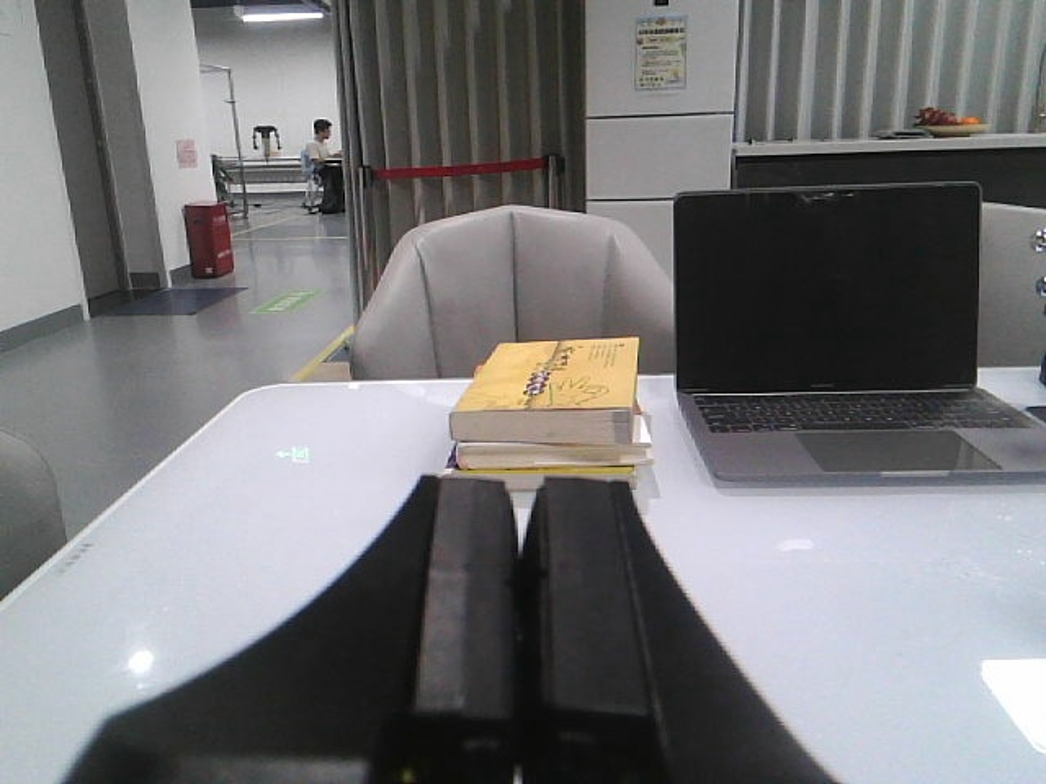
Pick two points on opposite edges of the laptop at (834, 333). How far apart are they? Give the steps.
Real span ~ 29.7 cm
Endpoints: (677, 337), (976, 331)
Apparent span = sqrt((976 - 677)**2 + (337 - 331)**2) = 299 px
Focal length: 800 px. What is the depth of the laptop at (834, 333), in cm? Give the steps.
Distance from the camera = focal length * real span / apparent span = 800 * 29.7 / 299 = 79.5 cm
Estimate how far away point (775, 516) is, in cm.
58.2
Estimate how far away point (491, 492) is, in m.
0.114
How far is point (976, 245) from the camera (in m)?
0.803
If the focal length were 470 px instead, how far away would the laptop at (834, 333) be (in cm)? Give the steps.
Distance from the camera = focal length * real span / apparent span = 470 * 29.7 / 299 = 46.7 cm
